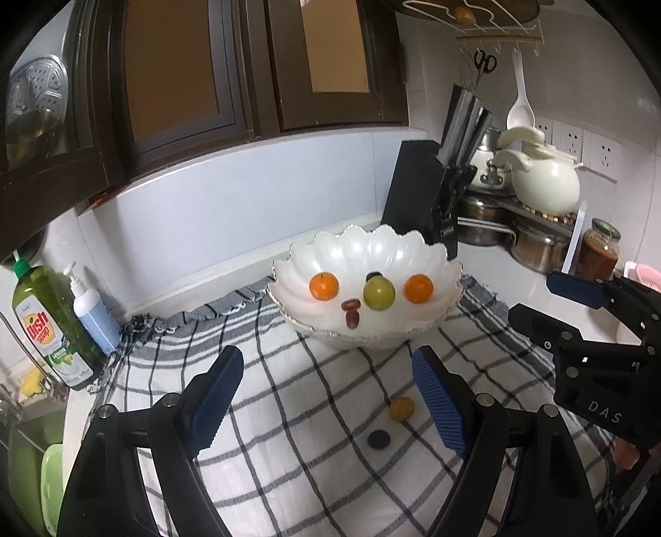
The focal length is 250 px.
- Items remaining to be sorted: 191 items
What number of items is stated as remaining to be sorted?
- 191 items
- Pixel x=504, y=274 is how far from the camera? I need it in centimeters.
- Approximately 41.3 centimeters.
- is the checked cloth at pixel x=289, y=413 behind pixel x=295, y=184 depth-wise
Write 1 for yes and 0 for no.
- 0
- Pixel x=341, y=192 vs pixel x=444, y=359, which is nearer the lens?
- The nearer one is pixel x=444, y=359.
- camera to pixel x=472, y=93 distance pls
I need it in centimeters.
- It's about 23.3 centimeters away.
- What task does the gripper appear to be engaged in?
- Placing fruit into a bowl
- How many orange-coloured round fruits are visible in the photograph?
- There are two orange-coloured round fruits.
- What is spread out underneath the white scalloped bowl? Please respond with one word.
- Cloth
